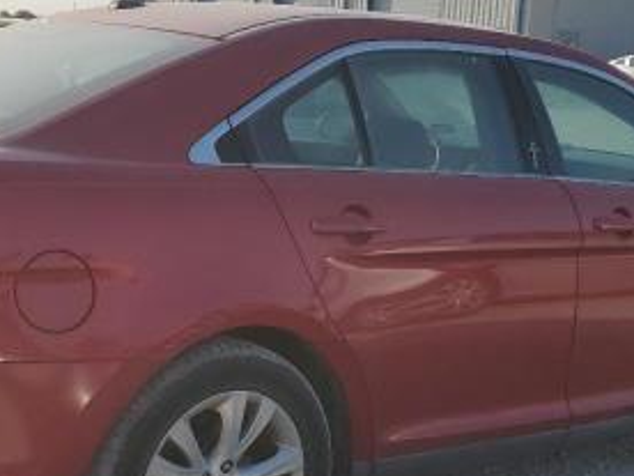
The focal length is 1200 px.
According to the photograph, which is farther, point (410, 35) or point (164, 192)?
point (410, 35)

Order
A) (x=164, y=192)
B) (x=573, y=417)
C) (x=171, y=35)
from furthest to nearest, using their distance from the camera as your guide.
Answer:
(x=573, y=417), (x=171, y=35), (x=164, y=192)

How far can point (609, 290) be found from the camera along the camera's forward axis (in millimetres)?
3925

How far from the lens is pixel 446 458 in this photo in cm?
351

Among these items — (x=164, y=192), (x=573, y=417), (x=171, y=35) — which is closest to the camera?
(x=164, y=192)

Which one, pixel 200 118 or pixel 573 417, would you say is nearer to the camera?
pixel 200 118

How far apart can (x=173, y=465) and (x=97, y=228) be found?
63 centimetres

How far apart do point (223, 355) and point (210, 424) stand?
0.64 ft

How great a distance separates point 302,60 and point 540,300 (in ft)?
3.51

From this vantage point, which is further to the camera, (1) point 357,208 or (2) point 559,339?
(2) point 559,339

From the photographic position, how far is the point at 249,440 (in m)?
2.97

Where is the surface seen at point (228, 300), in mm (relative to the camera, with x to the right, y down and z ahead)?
(-210, 147, 2827)

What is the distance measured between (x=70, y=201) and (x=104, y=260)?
15 cm

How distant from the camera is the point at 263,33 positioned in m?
3.23

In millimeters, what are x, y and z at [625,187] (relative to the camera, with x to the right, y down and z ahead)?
(1017, -163, 4057)

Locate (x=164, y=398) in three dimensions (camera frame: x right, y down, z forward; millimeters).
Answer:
(-354, 372, 2746)

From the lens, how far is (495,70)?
383 cm

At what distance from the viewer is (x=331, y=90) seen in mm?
3308

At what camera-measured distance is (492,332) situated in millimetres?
3538

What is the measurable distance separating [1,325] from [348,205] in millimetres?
1032

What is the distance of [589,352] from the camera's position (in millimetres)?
3898

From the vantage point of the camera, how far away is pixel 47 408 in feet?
8.37

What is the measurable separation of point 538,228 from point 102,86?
1.43 meters
